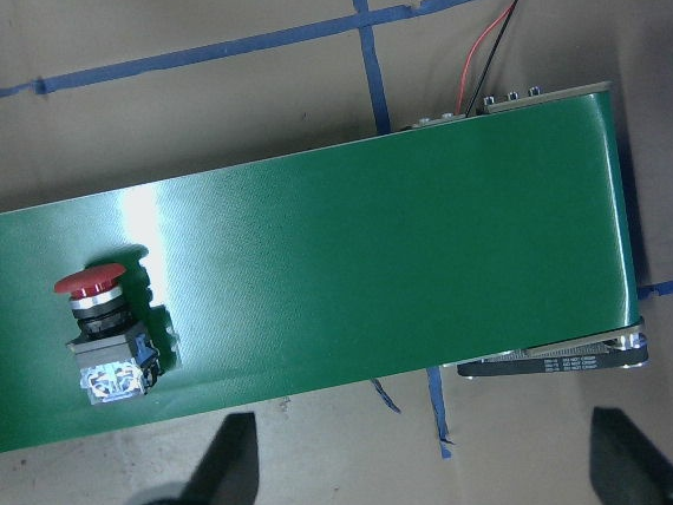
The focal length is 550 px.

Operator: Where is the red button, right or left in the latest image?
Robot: left
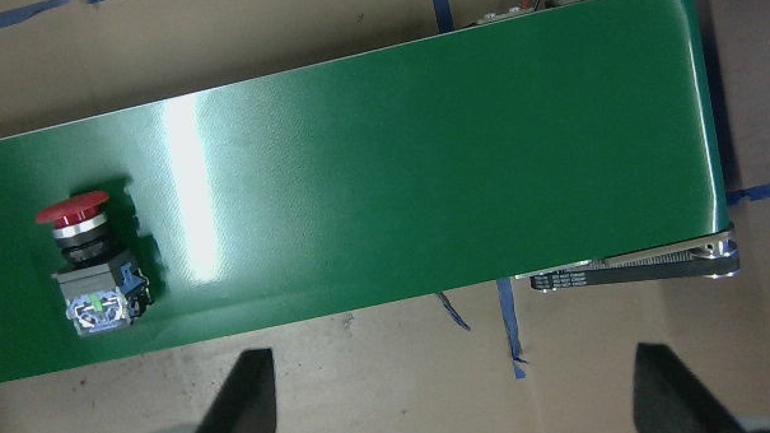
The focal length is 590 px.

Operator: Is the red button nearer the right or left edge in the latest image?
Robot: left
